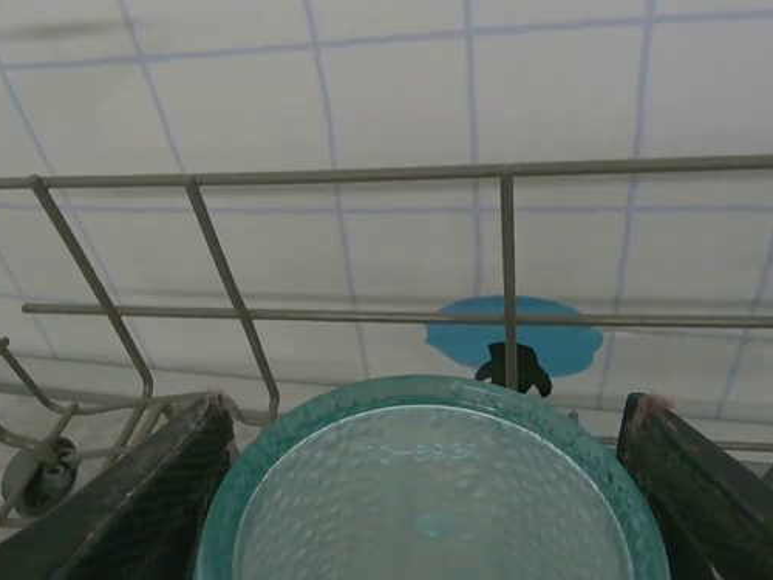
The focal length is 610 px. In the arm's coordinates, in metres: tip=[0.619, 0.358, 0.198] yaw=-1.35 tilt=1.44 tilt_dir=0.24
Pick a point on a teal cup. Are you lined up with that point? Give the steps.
Teal cup: at (429, 480)
Spot straight below the gripper: (423, 430)
Offset right in the picture ≈ 0.001 m
Offset up in the picture ≈ -0.009 m
Picture right, in the arm's axes = (cos(yaw), sin(yaw)) = (cos(-1.35), sin(-1.35)) = (0.219, -0.976)
Picture up, in the arm's axes = (-sin(yaw), cos(yaw)) = (0.976, 0.219)
Move = offset right × picture right + offset up × picture up = 0.001 × (0.219, -0.976) + (-0.009) × (0.976, 0.219) = (-0.009, -0.003) m
Goal = tip + move = (0.619, 0.358) + (-0.009, -0.003) = (0.610, 0.355) m
Distance to move = √((-0.009)² + (-0.003)²) = 0.009 m
Lined up (within 0.02 m)? 0.009 < 0.02, so yes
